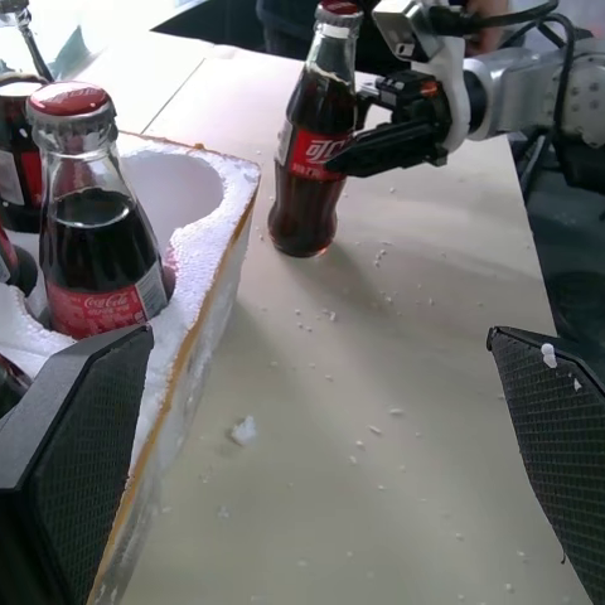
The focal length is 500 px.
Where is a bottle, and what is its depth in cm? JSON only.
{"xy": [322, 107], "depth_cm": 31.6}
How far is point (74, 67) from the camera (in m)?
0.562
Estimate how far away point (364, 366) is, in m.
0.324
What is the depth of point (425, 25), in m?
0.296
